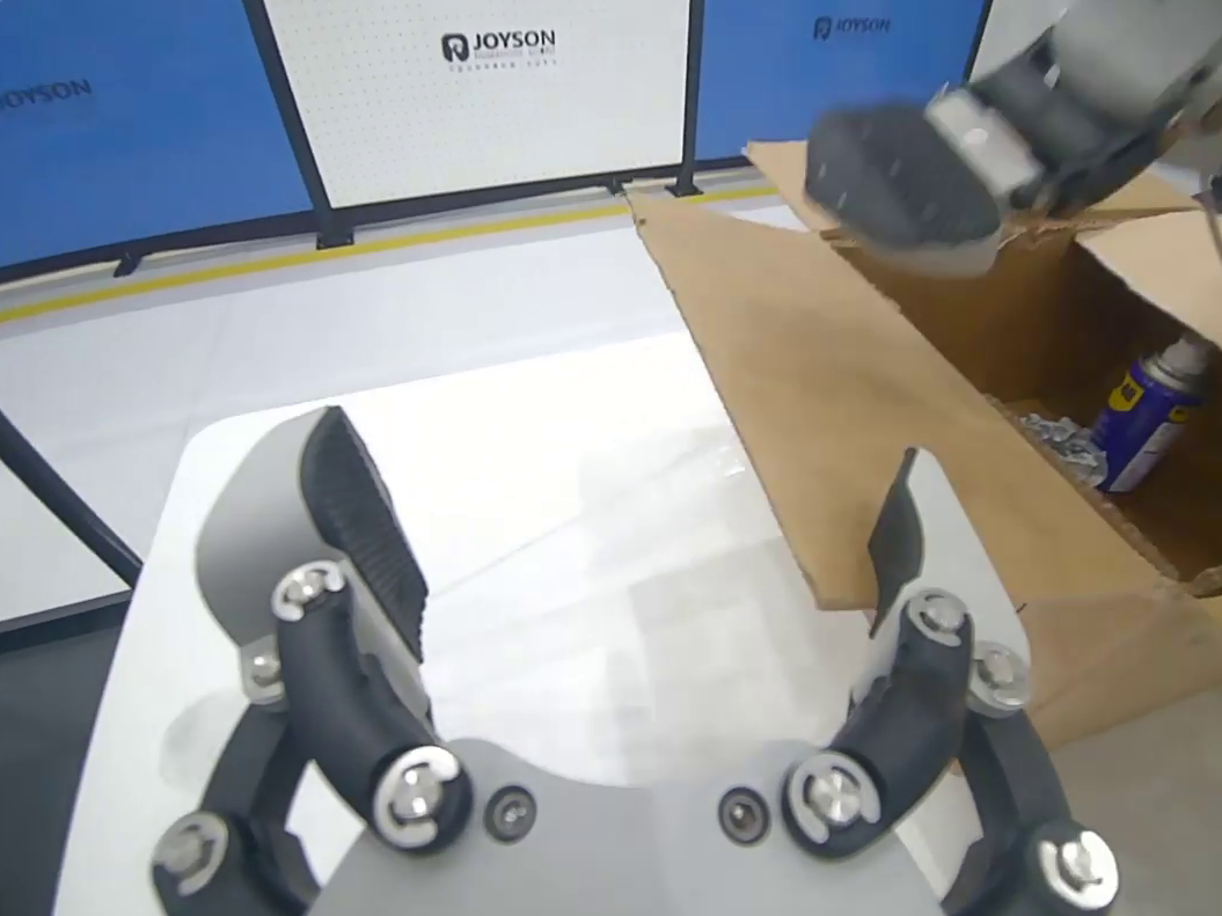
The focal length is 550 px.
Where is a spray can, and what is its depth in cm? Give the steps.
Pixel: (1157, 397)
Edges: (1116, 387), (1178, 432)
Size in pixels = √((1178 − 1116)² + (432 − 387)²) = 77 px
Physical size ≈ 4.5 cm
Distance = focal length × physical size / size in pixels = 550 × 4.5 / 77 = 32.1 cm
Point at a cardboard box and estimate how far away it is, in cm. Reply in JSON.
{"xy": [839, 359], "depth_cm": 21.0}
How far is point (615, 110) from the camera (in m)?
2.188
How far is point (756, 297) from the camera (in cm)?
23.8
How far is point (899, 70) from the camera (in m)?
2.472
